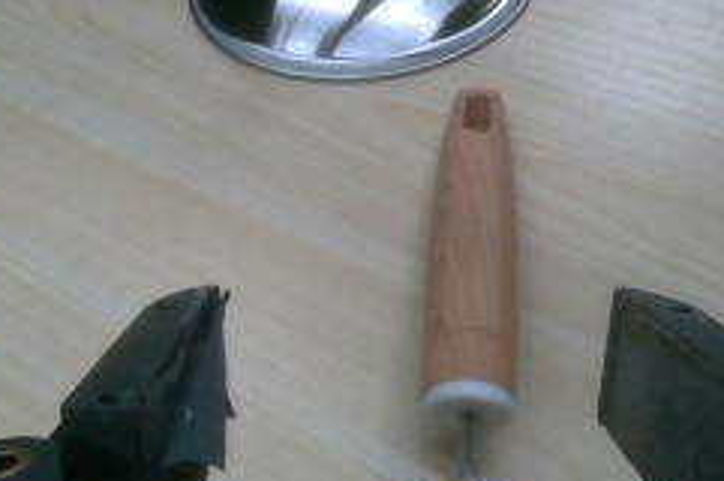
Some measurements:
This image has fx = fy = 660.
Camera stays still; the handle moves. Right or left to be horizontally centred?

left

Quick check: is the handle too wide for fingers that open to 0.9 centimetres? Answer yes or no.

yes

